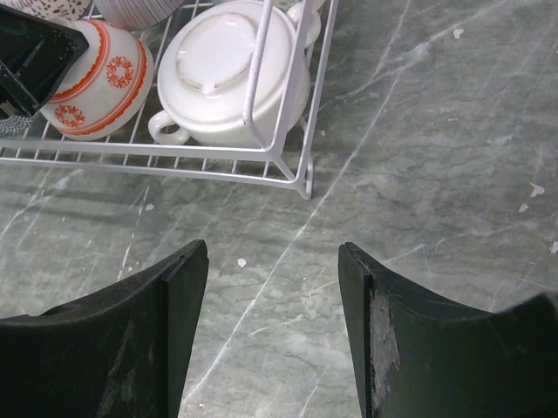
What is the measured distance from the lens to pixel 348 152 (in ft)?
0.944

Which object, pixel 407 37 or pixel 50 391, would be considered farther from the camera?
pixel 407 37

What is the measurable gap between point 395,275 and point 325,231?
0.174m

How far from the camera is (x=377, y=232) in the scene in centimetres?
26.4

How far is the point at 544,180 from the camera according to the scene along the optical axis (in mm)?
241

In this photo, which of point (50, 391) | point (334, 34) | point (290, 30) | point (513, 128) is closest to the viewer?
point (50, 391)

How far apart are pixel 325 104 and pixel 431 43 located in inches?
4.07

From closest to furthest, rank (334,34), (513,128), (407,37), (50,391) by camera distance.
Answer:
(50,391)
(513,128)
(407,37)
(334,34)

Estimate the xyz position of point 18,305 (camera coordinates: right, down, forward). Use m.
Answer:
(-0.269, 0.100, 0.342)

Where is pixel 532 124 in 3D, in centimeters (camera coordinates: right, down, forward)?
(18.4, -6.1, 25.3)

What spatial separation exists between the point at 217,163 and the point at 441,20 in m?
0.235

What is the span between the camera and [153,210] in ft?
1.072

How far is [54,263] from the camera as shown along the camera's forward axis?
0.343 m

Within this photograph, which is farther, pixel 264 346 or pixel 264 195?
pixel 264 195

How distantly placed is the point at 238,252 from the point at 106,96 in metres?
0.166

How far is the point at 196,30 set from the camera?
0.236 meters

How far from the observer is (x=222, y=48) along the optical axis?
226mm

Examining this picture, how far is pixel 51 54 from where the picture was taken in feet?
0.782

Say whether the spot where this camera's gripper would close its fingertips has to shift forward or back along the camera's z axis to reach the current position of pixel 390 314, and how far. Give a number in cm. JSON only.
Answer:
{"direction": "back", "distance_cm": 6.9}

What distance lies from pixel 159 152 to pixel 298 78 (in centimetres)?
10.2

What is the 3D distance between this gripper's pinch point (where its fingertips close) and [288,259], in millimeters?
131

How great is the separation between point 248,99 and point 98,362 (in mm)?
125

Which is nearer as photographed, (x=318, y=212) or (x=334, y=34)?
(x=318, y=212)

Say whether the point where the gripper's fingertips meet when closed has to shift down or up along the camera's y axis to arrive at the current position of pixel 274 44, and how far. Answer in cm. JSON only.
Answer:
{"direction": "up", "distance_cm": 12.1}

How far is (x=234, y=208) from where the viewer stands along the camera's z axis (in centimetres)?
30.3

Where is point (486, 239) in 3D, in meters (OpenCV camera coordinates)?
(0.143, 0.024, 0.242)

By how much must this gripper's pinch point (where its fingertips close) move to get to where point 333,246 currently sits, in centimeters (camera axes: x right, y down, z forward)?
(4.1, 1.4, 12.1)
